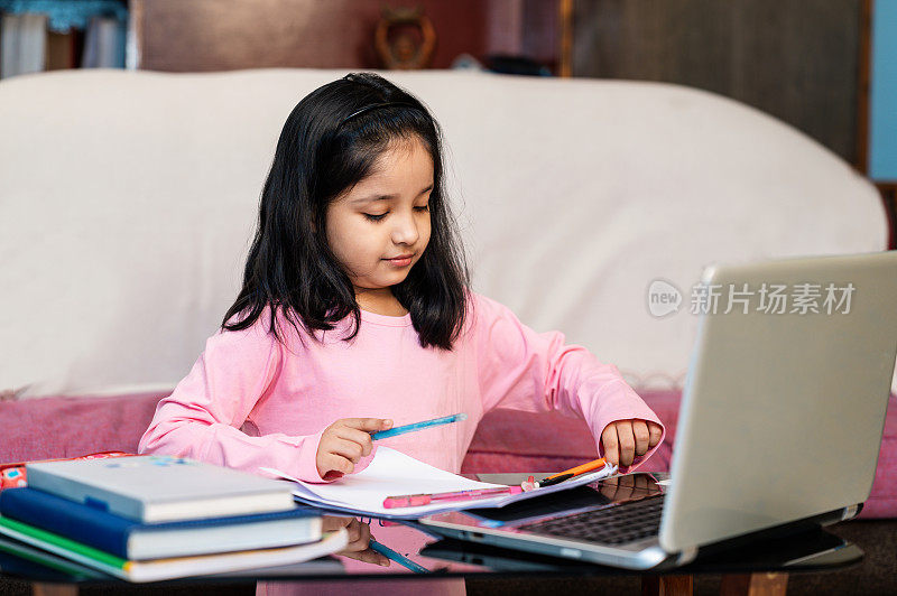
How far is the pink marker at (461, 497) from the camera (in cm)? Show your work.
Edges: (383, 504), (522, 490)
True span across the view ≈ 12.8 cm
Span in pixels = √((522 − 383)² + (504 − 490)²) = 140 px
Focal length ≈ 1960 px
Distance from the camera = focal length × true span / span in pixels = 1960 × 12.8 / 140 = 179.2 cm
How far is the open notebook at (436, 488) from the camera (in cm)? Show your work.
Edges: (265, 470), (615, 472)
True span across the view ≈ 33.2 cm
Span in pixels = √((615 − 265)² + (472 − 470)²) = 350 px
Distance from the camera = focal length × true span / span in pixels = 1960 × 33.2 / 350 = 185.9 cm
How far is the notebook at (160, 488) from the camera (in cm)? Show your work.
Edges: (26, 485), (290, 487)
True span across the view ≈ 21.7 cm
Span in pixels = √((290 − 26)² + (487 − 485)²) = 264 px
Distance from the camera = focal length × true span / span in pixels = 1960 × 21.7 / 264 = 161.1 cm
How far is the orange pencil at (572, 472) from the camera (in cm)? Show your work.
Edges: (538, 485), (606, 461)
True span across the view ≈ 6.9 cm
Span in pixels = √((606 − 538)² + (485 − 461)²) = 72 px
Distance from the camera = focal length × true span / span in pixels = 1960 × 6.9 / 72 = 187.8 cm
